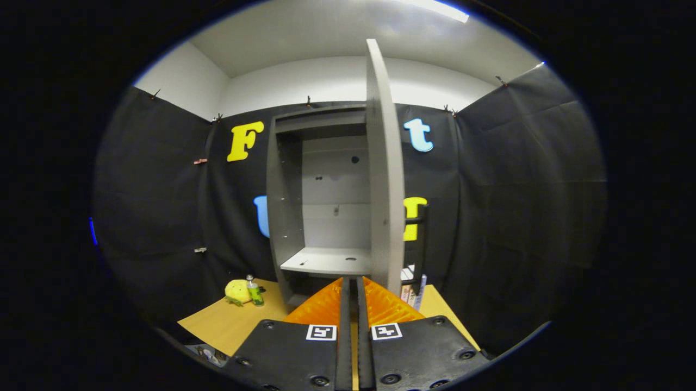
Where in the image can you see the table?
[228,323]

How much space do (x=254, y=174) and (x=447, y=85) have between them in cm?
95.7

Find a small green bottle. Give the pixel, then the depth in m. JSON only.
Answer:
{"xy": [254, 293], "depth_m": 0.412}

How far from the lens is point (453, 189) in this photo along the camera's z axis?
0.569 meters

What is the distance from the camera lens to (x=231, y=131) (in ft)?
1.922

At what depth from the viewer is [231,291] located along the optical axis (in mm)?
406

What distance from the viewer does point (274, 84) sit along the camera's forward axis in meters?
0.593

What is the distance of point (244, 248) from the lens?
2.009 ft

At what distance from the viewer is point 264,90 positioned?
23.39 inches

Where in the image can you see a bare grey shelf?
(329, 260)

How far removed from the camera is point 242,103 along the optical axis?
596 millimetres

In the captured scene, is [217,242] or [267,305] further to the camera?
[217,242]

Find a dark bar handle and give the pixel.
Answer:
(420,239)

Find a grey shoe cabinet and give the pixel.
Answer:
(285, 217)

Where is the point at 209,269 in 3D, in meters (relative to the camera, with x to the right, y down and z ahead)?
(-0.679, 0.364, 0.576)

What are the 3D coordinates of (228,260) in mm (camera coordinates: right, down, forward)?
(-557, 296, 615)

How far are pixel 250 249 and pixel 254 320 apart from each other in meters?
0.347

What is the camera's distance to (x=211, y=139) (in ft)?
1.913

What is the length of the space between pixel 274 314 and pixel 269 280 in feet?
0.846

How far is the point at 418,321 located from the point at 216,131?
95.9cm

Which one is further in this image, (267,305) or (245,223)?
(245,223)
